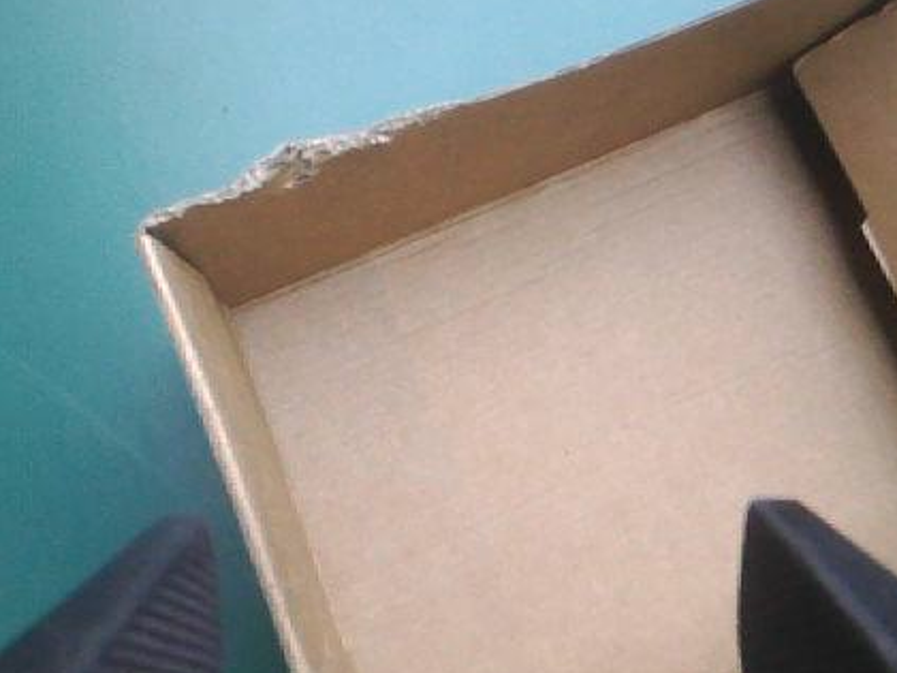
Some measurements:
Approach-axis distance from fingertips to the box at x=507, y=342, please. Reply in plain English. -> About 23 cm along the axis.
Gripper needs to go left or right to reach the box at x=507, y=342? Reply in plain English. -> Right.
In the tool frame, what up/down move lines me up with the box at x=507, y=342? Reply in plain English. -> It's 7 cm down.
